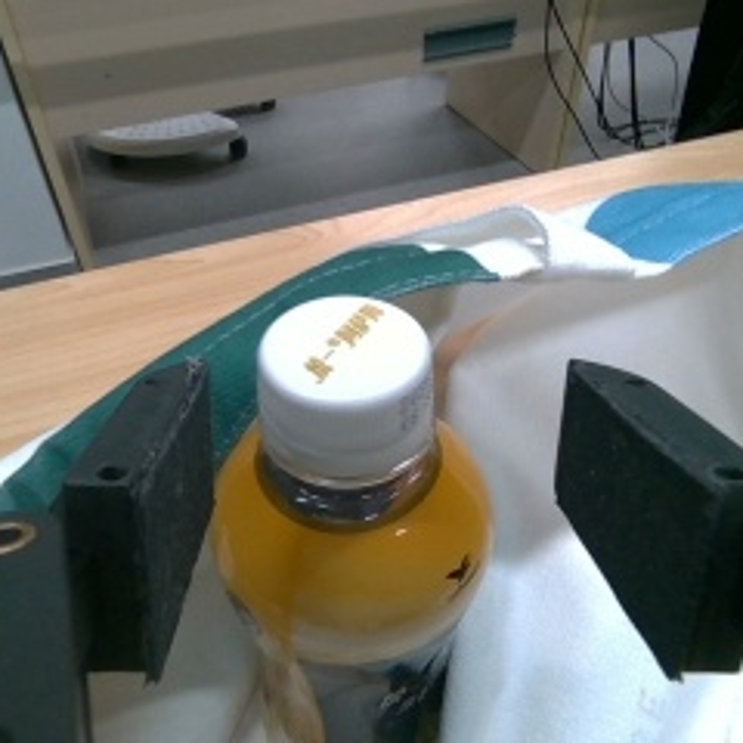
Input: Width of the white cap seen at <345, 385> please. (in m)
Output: 0.029 metres
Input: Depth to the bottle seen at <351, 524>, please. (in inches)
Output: 4.7 inches
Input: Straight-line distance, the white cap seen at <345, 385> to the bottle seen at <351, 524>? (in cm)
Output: 2.8 centimetres
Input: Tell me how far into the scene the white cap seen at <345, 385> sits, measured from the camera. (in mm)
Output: 107 millimetres
